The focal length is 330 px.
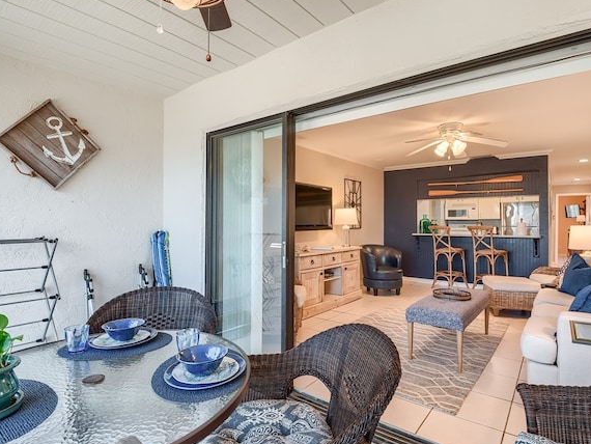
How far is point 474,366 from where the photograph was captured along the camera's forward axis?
2.80 m

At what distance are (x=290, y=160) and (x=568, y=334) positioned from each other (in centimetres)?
218

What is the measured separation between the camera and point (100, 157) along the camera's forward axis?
10.2 feet

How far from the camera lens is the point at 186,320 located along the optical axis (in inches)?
74.0

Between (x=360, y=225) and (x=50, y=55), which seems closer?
(x=50, y=55)

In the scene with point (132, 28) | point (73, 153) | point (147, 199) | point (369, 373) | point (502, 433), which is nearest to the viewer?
point (369, 373)

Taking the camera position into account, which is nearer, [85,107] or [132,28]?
[132,28]

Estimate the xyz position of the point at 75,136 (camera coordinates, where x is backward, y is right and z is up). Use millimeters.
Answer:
(-2958, -1943, 756)

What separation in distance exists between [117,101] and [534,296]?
17.3 ft

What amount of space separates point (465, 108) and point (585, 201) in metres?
11.9

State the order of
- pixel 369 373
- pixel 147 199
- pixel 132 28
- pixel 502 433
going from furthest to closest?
pixel 147 199 → pixel 132 28 → pixel 502 433 → pixel 369 373

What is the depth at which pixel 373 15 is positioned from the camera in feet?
6.52

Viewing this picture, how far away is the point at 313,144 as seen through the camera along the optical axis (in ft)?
17.0

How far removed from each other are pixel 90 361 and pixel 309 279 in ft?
11.0

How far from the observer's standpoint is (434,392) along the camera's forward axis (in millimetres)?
2388

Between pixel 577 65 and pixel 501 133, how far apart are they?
3466mm

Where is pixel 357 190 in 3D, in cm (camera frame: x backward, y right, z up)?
(-648, 124, 63)

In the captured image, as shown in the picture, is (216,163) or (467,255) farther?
(467,255)

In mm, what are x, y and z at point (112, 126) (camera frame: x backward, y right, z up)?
(-3208, -1755, 922)

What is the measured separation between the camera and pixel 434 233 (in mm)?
6432

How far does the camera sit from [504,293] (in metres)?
4.20

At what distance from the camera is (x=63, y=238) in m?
2.88

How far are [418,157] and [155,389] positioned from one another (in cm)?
612
